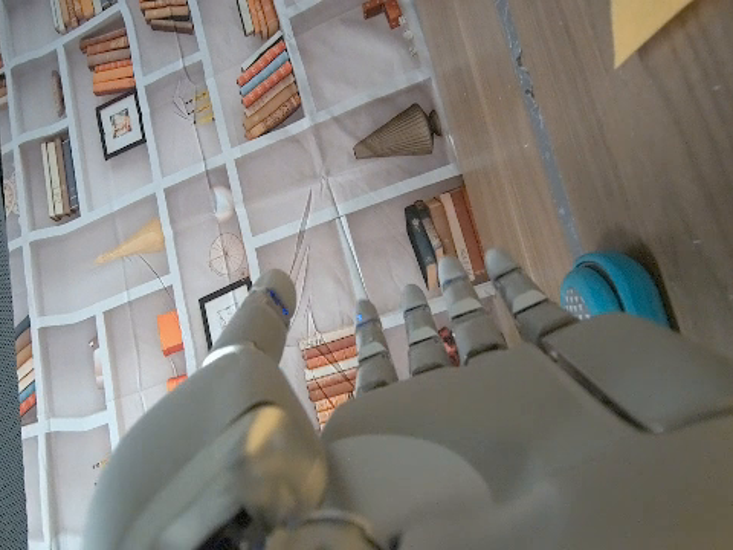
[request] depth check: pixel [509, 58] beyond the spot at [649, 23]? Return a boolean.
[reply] true
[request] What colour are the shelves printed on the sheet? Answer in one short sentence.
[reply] The printed shelves are white.
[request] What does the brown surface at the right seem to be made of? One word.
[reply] Wood
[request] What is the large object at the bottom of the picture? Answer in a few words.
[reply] A grey robot hand
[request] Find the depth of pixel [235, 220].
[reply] about 55.8 centimetres
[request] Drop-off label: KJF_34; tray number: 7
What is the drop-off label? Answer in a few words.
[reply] KJF_34
